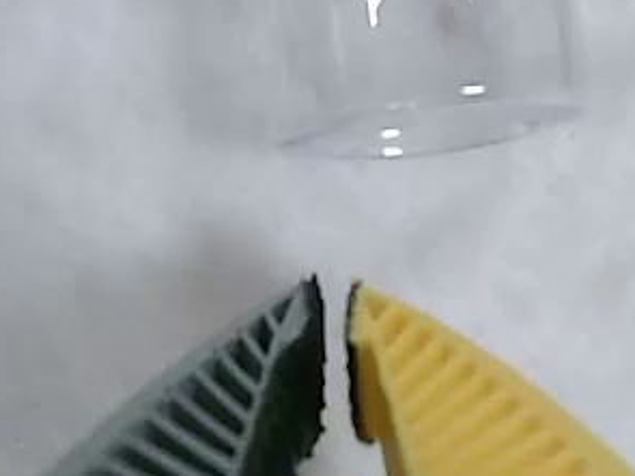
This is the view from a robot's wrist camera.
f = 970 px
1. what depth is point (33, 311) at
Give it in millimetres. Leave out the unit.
173
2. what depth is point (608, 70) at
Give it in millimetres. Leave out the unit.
156
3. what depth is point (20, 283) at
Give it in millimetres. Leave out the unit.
174
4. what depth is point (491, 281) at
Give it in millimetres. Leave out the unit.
158
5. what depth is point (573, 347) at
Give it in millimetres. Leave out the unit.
154
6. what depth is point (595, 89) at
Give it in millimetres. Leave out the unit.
153
